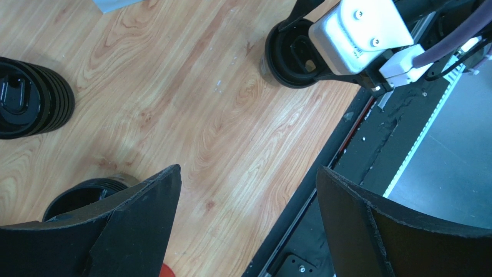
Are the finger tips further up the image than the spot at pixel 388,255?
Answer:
yes
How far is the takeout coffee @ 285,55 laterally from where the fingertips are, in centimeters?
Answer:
4 centimeters right
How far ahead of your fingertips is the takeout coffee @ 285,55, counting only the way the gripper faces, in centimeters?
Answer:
20 centimeters
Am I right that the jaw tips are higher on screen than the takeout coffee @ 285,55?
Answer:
no
